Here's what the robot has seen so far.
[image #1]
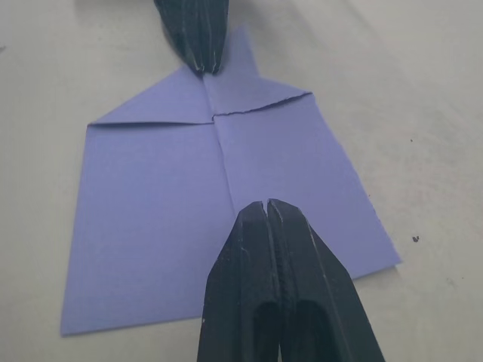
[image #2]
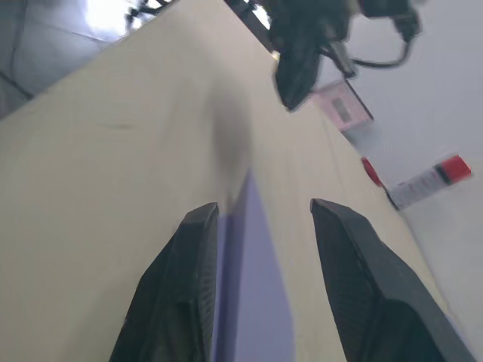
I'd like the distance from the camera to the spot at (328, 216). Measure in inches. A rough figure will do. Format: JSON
{"estimate_in": 3}
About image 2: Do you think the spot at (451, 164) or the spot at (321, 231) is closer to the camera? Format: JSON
{"estimate": "spot at (321, 231)"}
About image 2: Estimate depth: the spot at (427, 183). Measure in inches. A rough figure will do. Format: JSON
{"estimate_in": 30}
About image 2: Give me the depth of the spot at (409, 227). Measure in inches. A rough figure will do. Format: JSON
{"estimate_in": 31}
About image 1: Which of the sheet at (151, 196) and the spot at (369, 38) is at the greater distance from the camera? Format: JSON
{"estimate": "spot at (369, 38)"}
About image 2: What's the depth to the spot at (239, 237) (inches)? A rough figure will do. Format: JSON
{"estimate_in": 7}
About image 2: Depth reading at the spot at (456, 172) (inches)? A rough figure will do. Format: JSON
{"estimate_in": 29}
